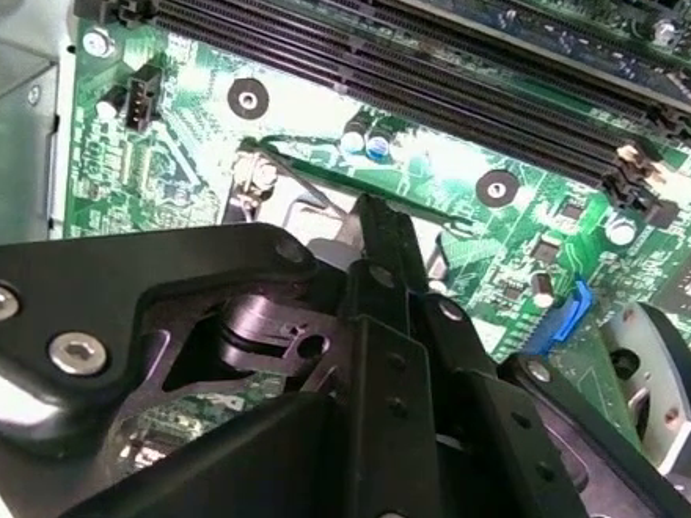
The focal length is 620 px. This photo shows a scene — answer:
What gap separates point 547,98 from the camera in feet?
0.53

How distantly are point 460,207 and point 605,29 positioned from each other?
0.194 ft

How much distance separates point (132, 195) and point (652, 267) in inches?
6.31

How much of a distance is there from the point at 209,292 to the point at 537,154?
0.11 metres

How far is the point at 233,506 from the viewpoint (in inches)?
2.56

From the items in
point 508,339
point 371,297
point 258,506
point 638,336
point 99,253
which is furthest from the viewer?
point 508,339

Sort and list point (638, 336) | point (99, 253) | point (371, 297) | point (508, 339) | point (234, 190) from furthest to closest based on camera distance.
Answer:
point (508, 339) → point (234, 190) → point (638, 336) → point (371, 297) → point (99, 253)

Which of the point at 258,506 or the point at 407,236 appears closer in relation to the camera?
the point at 258,506

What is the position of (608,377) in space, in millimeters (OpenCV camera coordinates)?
(67, 30, 158)

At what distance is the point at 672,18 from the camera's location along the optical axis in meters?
0.14

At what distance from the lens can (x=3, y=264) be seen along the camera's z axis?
0.08 m

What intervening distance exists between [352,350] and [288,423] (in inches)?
0.66

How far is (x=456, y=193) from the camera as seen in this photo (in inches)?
7.13

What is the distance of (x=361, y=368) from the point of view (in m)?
0.09

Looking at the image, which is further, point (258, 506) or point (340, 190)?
point (340, 190)

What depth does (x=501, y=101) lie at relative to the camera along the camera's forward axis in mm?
161

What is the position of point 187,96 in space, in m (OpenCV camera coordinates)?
(-0.044, -0.045, 0.174)

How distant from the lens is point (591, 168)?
16.7 cm

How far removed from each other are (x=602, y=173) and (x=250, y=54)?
0.321ft

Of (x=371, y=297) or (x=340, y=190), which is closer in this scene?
(x=371, y=297)

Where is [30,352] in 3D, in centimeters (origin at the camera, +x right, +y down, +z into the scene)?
(-3.4, 1.0, 6.7)

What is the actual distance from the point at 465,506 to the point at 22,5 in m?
0.17

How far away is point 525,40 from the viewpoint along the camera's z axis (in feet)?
0.42
